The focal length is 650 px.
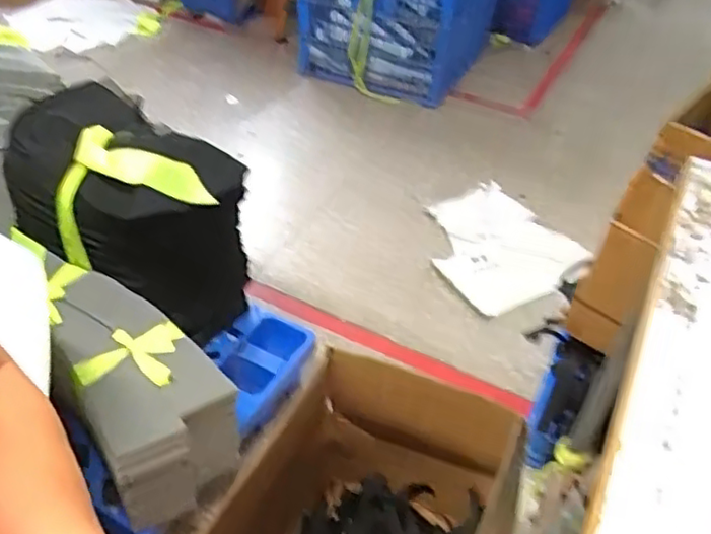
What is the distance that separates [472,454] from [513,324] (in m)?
0.625

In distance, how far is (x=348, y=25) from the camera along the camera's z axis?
90.24 inches

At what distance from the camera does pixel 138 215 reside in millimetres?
1014

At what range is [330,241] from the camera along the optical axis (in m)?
1.840

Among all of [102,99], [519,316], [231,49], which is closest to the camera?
[102,99]

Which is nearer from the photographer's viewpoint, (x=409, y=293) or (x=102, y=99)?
(x=102, y=99)

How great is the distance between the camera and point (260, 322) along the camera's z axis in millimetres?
1363

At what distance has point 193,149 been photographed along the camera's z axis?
3.757ft

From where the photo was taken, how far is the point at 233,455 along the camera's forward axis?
1.053 meters

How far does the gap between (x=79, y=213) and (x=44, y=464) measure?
0.753 metres

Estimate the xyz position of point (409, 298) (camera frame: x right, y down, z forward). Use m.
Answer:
(0.138, 0.082, 1.674)

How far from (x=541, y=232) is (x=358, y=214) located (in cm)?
53.6

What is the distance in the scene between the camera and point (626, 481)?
45.9 cm

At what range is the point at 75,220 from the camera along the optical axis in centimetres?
106.9

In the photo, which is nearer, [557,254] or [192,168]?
[192,168]

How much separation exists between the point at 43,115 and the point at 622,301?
3.445 feet

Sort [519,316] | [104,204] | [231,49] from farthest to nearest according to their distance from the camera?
[231,49] → [519,316] → [104,204]

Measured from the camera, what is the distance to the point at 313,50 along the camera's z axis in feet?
8.064

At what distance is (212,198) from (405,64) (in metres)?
1.415

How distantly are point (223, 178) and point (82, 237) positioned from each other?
0.835 ft

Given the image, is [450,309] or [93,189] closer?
[93,189]

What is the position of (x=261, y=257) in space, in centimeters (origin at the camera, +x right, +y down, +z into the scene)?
(-25.5, -2.6, 175.7)

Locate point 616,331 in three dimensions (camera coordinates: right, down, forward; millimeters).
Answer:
(422, 104, 1055)
